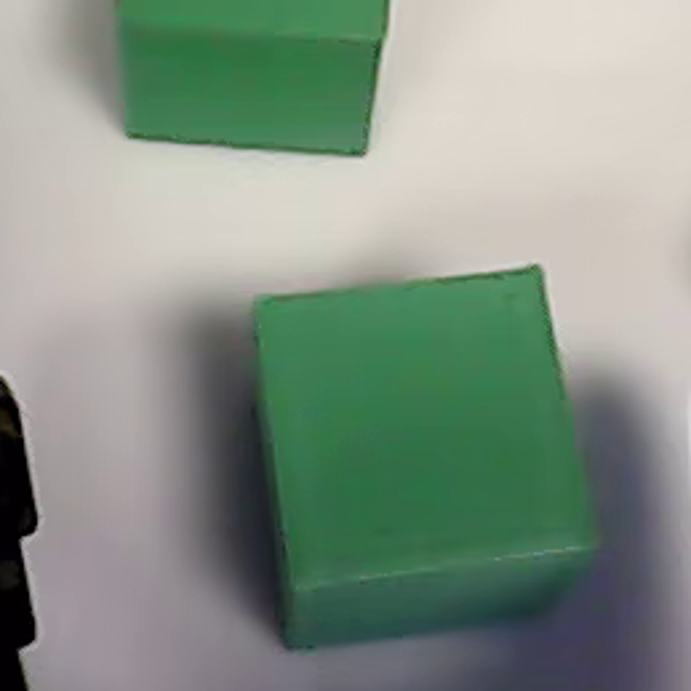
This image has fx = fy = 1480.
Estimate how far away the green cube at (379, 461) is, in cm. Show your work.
Physical span: about 2.2 cm
Edges: (271, 474), (571, 440)
Span in the image = sqrt((571 - 271)^2 + (474 - 440)^2) = 302 px
Distance from the camera = focal length * physical span / span in the image = 1480 * 2.2 / 302 = 10.8 cm
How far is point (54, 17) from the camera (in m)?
0.129
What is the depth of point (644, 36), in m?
0.142
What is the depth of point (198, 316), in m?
0.120
